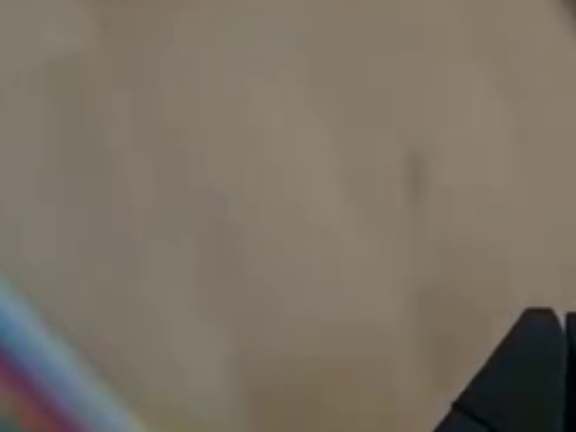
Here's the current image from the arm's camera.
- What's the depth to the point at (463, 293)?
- ~0.188 meters.
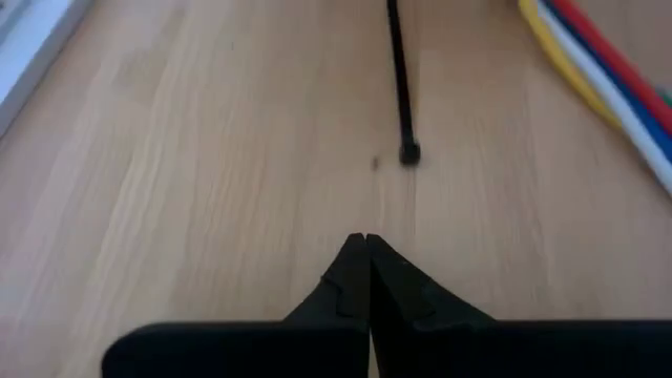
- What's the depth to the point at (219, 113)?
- ~0.155 meters.
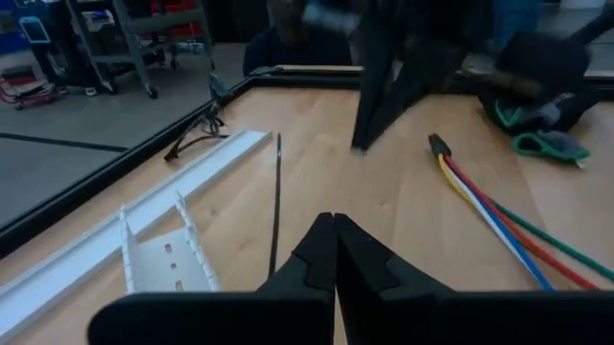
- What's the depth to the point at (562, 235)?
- ~0.266 meters.
